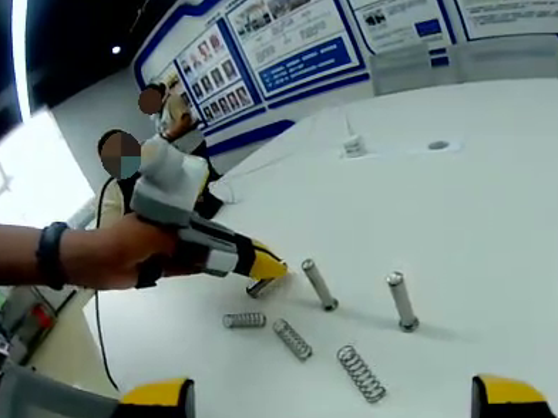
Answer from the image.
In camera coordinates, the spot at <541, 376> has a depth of 115 mm.
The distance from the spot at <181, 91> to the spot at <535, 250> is 4214 mm.
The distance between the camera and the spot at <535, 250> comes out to 199 mm.
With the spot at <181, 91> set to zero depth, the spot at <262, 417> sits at -3531 mm.
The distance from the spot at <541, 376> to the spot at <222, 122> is 3809 mm.
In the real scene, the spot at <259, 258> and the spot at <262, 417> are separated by 161 mm, point to point.
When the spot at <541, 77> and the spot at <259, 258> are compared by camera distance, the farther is the spot at <541, 77>.
